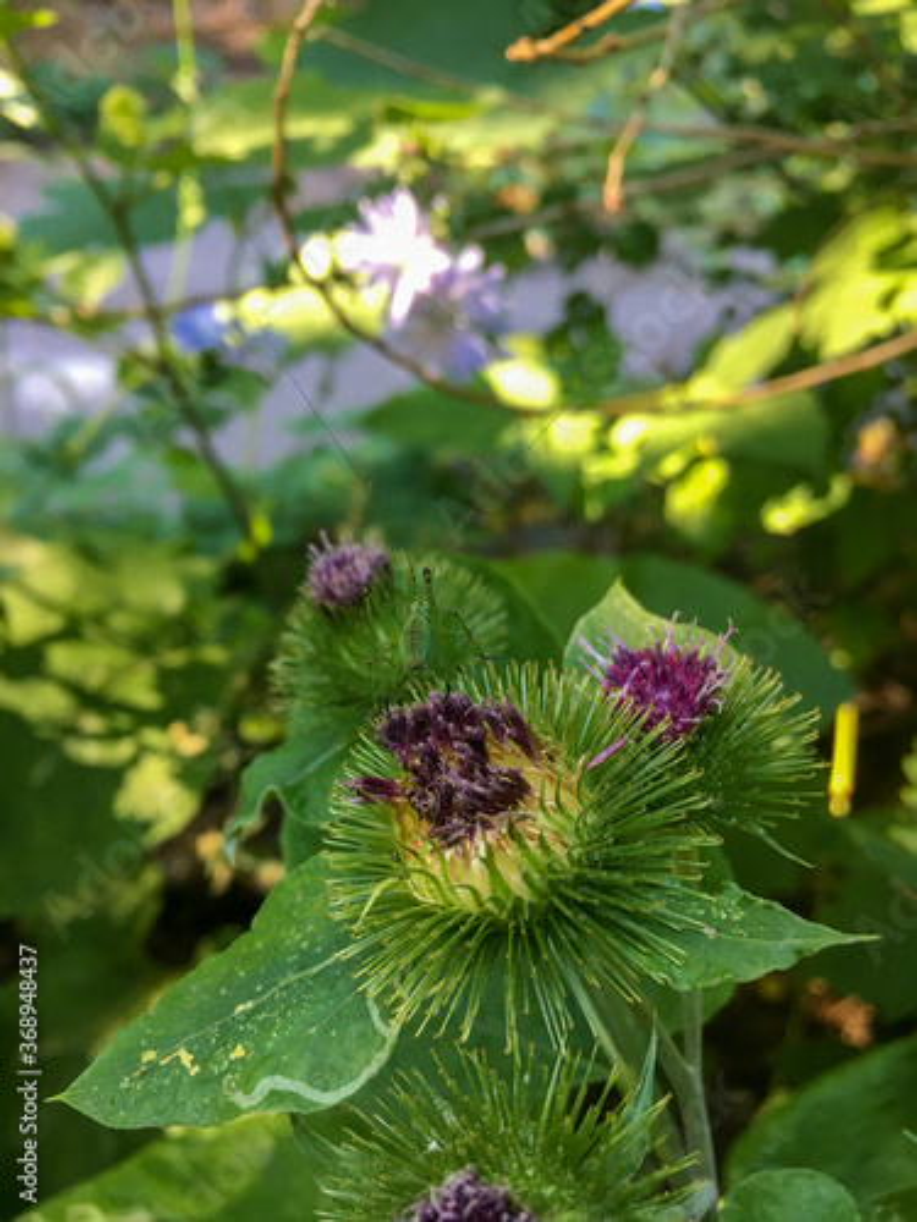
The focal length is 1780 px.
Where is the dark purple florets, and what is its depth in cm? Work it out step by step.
Position in the image: (453, 763)
Opposite edges: (348, 783), (536, 758)
Size in the image = √((536 - 348)² + (783 - 758)²) = 190 px
Physical size ≈ 1.8 cm
Distance = focal length · physical size / size in the image = 1780 · 1.8 / 190 = 16.9 cm
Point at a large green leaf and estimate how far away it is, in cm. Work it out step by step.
Position in the image: (248, 1027)
Opposite edges: (96, 1118), (346, 969)
Size in the image = √((346 - 96)² + (1118 - 969)²) = 291 px
Physical size ≈ 2.8 cm
Distance = focal length · physical size / size in the image = 1780 · 2.8 / 291 = 17.1 cm
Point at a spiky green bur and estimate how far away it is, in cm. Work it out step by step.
Position in the image: (512, 846)
Opposite edges: (331, 895), (703, 797)
Size in the image = √((703 - 331)² + (895 - 797)²) = 385 px
Physical size ≈ 3.7 cm
Distance = focal length · physical size / size in the image = 1780 · 3.7 / 385 = 17.1 cm
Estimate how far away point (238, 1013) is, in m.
0.176
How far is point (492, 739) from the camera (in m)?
0.170
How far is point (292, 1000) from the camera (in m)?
0.175
